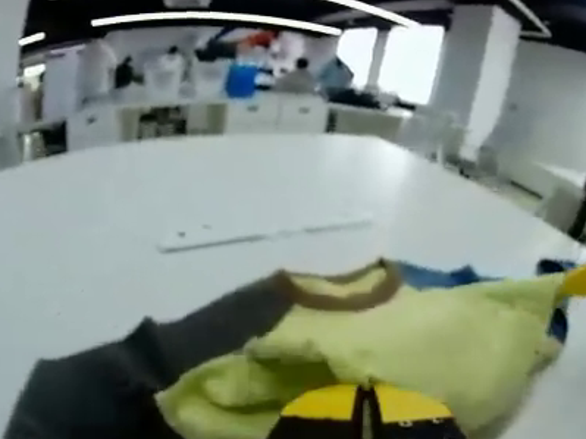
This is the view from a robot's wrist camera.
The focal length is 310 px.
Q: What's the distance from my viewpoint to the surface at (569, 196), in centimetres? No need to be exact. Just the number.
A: 132
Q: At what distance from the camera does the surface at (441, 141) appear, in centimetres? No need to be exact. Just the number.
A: 226
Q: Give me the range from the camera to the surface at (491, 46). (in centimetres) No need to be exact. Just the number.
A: 284
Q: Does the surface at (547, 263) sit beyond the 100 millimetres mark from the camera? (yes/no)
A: yes
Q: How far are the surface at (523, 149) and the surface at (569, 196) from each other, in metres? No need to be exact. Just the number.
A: 2.59
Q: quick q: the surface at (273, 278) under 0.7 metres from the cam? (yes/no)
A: yes
